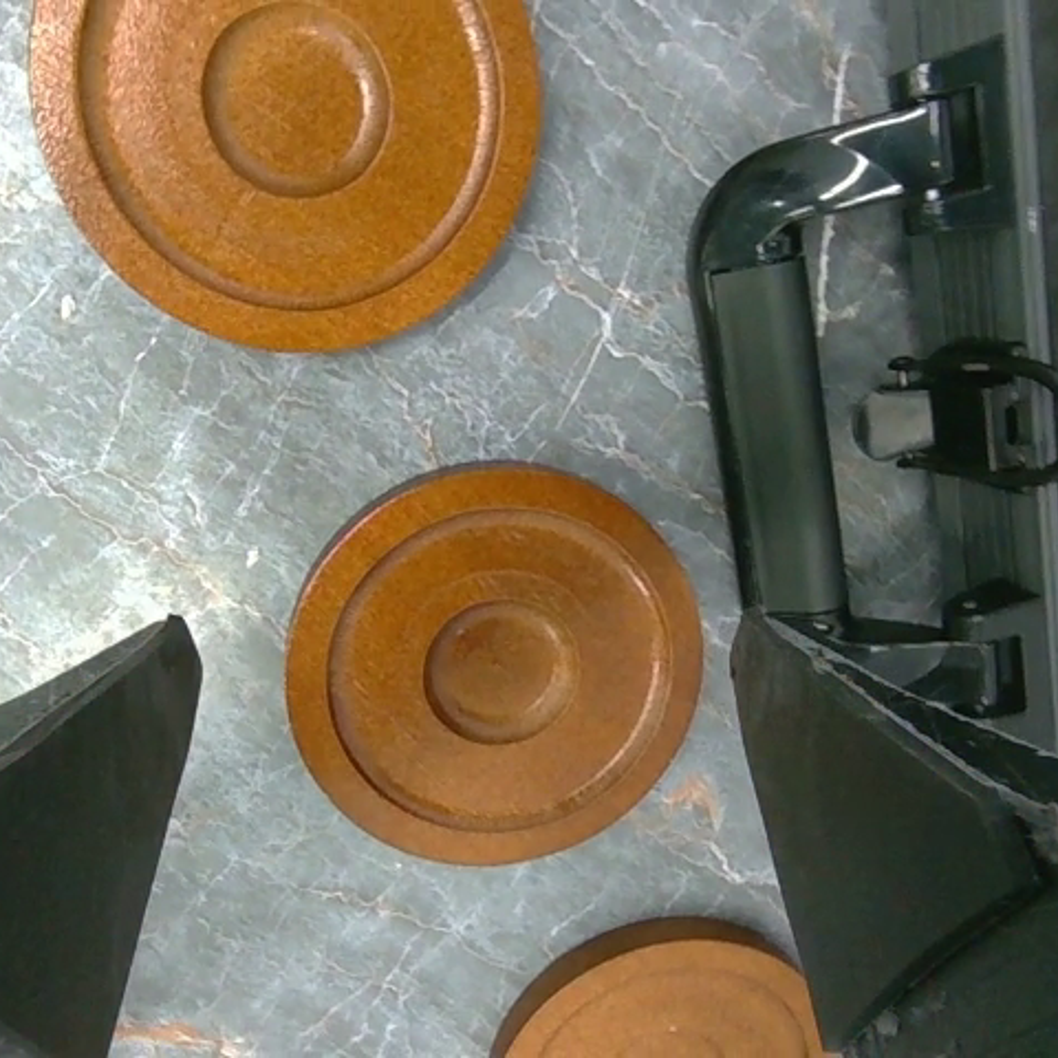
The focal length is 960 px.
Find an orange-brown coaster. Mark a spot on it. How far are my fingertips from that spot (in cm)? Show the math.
Where the fingertips would meet: pixel (463, 639), depth ≈ 15.0 cm
Orange-brown coaster: pixel (494, 627), depth ≈ 25.0 cm
Ahead = object depth - fingertip depth = 25.0 - 15.0 = 10.0 cm
Right of the fingertips ≈ 0.7 cm
Down from the fingertips ≈ 0.8 cm
Total distance = √(ahead² + right² + down²) = √(10.0² + 0.7² + 0.8²) = 10.1 cm
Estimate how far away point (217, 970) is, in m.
0.27
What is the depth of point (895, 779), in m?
0.09
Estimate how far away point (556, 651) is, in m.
0.25
